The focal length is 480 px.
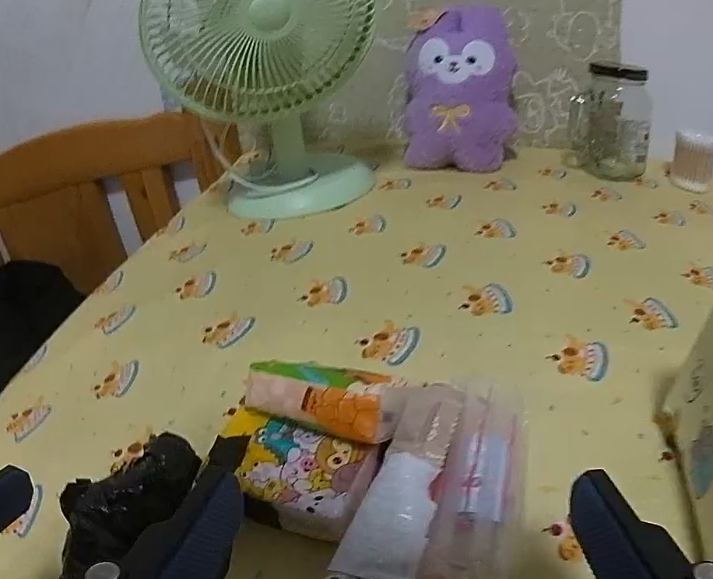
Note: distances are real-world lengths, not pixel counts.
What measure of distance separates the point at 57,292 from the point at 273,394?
0.736m

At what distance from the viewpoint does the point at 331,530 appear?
0.172 m

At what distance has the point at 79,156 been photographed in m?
0.754

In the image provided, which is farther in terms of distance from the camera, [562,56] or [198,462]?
[562,56]

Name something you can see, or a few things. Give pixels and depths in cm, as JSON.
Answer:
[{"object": "packets", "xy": [377, 473], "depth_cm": 17.9}]

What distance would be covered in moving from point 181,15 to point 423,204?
301 millimetres

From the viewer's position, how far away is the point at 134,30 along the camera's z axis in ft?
2.105

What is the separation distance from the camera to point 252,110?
1.377 feet

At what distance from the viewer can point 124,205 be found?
0.816m

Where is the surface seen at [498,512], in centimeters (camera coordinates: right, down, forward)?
(5.3, 8.4, 16.2)

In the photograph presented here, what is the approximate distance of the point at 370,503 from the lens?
6.50 inches

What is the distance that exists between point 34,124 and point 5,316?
385 millimetres

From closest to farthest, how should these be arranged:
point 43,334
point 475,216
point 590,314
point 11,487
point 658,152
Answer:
point 11,487 → point 590,314 → point 475,216 → point 658,152 → point 43,334

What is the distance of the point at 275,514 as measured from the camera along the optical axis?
0.184 metres

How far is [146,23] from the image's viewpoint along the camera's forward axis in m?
0.344

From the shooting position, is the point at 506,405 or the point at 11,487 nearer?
the point at 11,487

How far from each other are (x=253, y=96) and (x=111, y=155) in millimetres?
482

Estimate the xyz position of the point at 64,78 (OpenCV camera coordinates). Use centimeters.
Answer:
(-53.8, -39.8, 70.2)
